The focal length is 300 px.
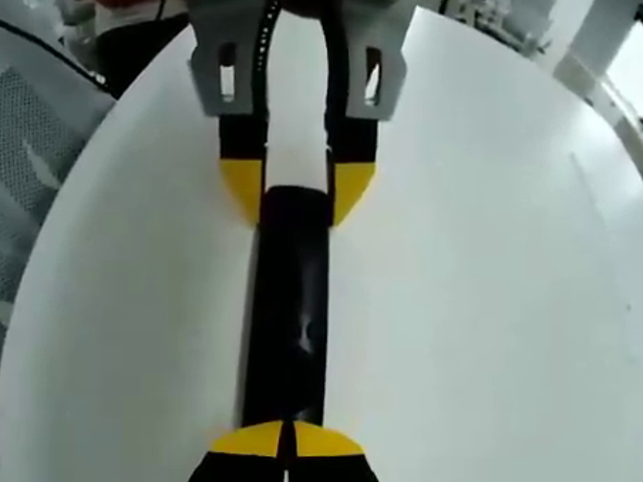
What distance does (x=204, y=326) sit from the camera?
142 mm

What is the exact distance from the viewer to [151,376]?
0.124 m

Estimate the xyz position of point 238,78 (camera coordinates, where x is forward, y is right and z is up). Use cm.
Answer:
(11.1, -3.3, 7.0)

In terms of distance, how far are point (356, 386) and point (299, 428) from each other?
60 millimetres

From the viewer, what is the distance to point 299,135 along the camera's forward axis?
21.6cm

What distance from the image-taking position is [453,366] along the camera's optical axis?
0.154 meters

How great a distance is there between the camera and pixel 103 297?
13.7cm

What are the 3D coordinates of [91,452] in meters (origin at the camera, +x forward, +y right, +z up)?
(0.094, -0.120, -0.111)

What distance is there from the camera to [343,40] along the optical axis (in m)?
0.103

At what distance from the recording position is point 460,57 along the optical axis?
0.375 metres

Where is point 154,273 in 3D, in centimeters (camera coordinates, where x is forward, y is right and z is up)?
(15.0, -9.4, -1.7)

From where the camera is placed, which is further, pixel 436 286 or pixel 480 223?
pixel 480 223

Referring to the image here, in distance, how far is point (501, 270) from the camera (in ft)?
0.630

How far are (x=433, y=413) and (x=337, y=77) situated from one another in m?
0.175

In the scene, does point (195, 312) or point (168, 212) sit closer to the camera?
point (195, 312)

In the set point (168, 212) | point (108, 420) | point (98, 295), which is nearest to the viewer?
point (108, 420)

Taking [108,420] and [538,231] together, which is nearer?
[108,420]

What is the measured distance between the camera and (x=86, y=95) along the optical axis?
189mm

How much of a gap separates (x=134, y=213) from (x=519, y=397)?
0.929 ft

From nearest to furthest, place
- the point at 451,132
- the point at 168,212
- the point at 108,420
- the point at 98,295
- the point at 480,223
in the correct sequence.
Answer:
the point at 108,420, the point at 98,295, the point at 168,212, the point at 480,223, the point at 451,132

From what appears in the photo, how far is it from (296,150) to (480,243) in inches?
5.83

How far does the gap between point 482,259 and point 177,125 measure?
24.9 cm
